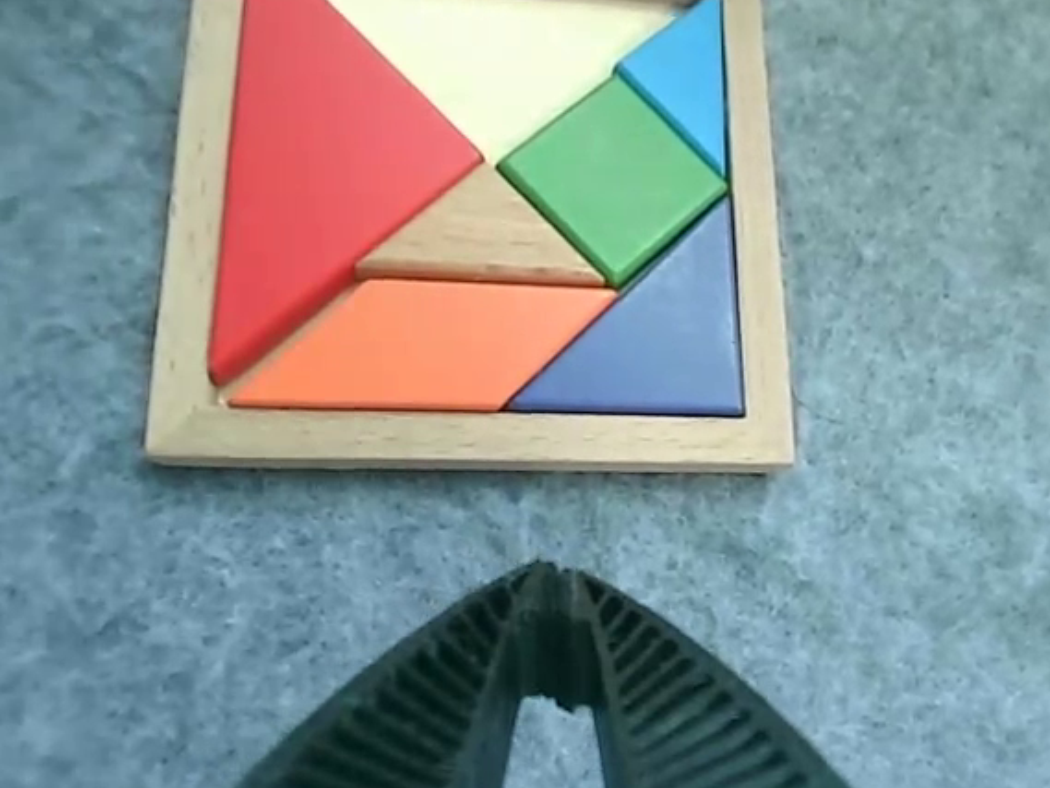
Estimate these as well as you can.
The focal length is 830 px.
### in this photo, which way does the red triangle at pixel column 323, row 152 have to slide to end up at the tray at pixel column 766, row 264: right or left?
A: left
B: right
B

### To bring the green square to the red triangle at pixel column 323, row 152, should the robot move it toward the left or the right side of the image?
A: right
B: left
B

### To reach the green square, does the orange parallelogram need to go left or right, judging by the image?
A: left
B: right
B

